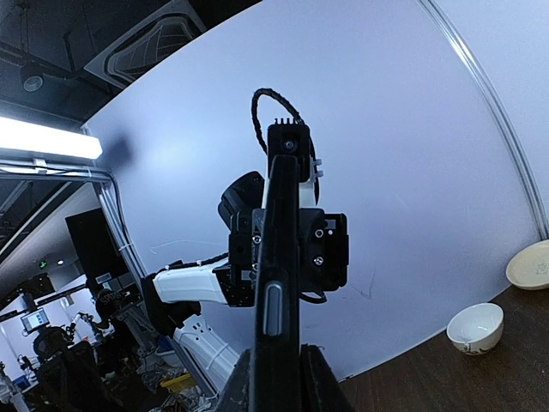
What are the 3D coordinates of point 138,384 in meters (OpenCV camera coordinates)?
(-1.691, 2.181, 2.762)

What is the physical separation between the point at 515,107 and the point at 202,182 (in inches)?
30.87

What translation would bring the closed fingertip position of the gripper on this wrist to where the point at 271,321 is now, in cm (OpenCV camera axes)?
(-0.4, -2.4, -2.0)

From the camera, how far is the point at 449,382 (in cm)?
39.8

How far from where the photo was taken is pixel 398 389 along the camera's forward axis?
46.0 centimetres

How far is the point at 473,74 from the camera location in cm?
57.8

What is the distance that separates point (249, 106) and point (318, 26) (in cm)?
27.0

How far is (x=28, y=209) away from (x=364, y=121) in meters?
5.064

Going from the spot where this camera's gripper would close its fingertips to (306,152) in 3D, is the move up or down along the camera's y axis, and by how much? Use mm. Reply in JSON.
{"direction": "up", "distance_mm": 97}

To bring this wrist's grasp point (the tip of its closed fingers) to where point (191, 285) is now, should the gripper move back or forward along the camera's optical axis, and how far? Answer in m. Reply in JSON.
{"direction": "forward", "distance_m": 0.321}

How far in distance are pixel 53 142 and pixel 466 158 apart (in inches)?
36.43

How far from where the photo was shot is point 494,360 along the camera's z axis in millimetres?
373

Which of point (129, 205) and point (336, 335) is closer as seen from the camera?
point (336, 335)

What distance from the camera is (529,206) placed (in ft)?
1.883

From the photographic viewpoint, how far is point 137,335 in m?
1.176

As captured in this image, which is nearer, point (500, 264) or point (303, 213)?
point (303, 213)

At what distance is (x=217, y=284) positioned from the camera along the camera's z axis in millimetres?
374

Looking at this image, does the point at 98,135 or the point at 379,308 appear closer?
the point at 379,308

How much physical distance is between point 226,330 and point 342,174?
468 mm

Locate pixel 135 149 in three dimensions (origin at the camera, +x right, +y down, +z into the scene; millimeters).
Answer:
(-375, -141, 690)

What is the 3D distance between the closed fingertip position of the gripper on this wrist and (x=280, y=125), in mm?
188

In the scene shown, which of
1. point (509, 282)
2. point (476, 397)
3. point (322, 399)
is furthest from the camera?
point (509, 282)

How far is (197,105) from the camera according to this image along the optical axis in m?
0.665

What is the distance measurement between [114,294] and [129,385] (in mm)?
1190

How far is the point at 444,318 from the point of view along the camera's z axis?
61.0cm

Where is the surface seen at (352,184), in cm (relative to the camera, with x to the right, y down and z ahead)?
(16.4, -4.2, 63.2)

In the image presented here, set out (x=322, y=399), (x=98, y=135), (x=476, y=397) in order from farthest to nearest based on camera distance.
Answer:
(x=98, y=135), (x=476, y=397), (x=322, y=399)
